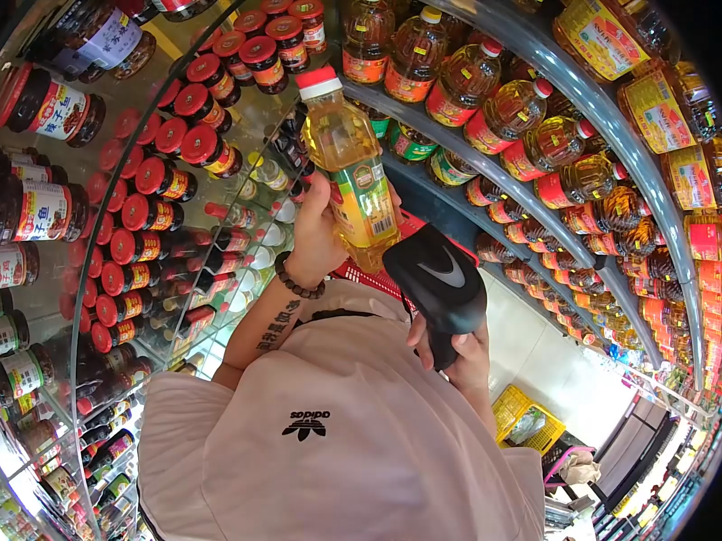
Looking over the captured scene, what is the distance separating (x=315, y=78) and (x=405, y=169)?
2.850ft

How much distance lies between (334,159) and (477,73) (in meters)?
0.39

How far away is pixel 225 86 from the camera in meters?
0.40

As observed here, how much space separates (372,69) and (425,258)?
52.0 cm

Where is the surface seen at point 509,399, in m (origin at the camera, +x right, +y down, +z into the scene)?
(1.133, 0.929, 1.688)

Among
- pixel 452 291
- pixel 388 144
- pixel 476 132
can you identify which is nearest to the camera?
pixel 452 291

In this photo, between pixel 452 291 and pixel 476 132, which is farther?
pixel 476 132

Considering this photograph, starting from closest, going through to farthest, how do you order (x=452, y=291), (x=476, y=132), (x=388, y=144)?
1. (x=452, y=291)
2. (x=476, y=132)
3. (x=388, y=144)

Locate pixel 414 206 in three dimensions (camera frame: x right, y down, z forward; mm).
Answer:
(304, -358, 1507)

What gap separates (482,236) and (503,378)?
1.20 m

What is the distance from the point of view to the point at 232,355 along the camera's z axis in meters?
0.38

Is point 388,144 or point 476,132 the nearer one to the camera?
point 476,132

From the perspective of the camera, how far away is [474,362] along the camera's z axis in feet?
0.85

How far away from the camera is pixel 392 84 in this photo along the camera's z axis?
0.52 m

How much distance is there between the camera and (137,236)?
1.223ft

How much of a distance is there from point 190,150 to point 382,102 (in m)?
0.48

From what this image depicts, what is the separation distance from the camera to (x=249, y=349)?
1.204 ft

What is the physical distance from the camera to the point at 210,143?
34.7 centimetres

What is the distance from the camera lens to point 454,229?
1474 mm

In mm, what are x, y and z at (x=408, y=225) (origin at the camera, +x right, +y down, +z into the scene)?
(173, -165, 996)

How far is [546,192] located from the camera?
562 mm

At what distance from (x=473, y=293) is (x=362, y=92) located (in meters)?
0.61
